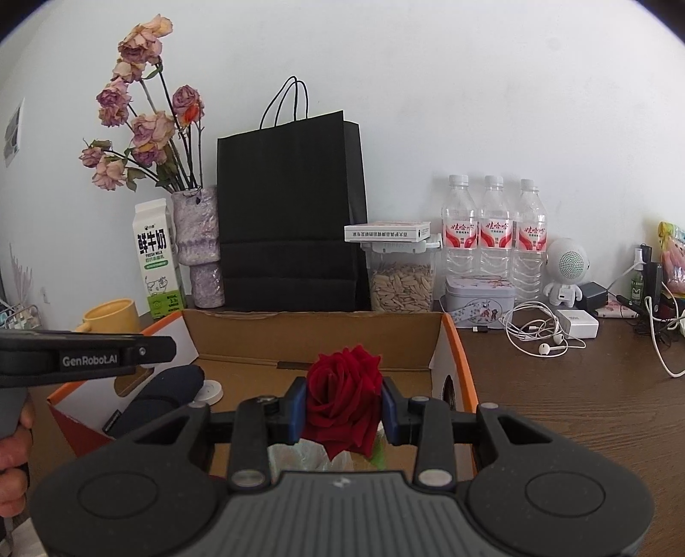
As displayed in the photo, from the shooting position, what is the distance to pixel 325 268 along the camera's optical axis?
500mm

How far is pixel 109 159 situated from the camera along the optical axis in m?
0.44

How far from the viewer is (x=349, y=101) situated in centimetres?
49.8

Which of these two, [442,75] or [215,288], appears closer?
[442,75]

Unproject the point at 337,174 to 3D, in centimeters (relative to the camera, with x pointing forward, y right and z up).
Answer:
(44.2, -0.9, 20.0)

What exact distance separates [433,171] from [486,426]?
52.3cm

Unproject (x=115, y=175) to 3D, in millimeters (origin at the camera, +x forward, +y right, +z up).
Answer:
(449, -432, 253)

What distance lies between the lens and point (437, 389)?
285 mm

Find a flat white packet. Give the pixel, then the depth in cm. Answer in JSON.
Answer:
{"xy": [388, 232], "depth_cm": 39.8}

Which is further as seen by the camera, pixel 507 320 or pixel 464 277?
pixel 464 277

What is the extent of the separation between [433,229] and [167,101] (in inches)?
27.85

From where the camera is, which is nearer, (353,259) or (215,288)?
(353,259)

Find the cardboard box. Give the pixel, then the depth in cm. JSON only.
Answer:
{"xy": [317, 330], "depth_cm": 34.9}

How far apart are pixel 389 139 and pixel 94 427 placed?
0.60 metres

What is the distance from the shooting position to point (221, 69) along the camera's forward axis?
20.67 inches

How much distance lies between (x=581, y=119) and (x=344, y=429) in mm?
647

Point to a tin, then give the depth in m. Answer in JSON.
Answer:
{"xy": [480, 296], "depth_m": 0.427}

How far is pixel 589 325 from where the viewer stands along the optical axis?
14.26 inches

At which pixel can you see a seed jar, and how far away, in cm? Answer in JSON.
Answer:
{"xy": [403, 283], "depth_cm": 46.8}

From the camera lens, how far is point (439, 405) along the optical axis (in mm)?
91

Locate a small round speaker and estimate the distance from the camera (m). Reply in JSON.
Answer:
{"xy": [567, 270], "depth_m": 0.433}

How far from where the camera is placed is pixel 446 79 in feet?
1.43
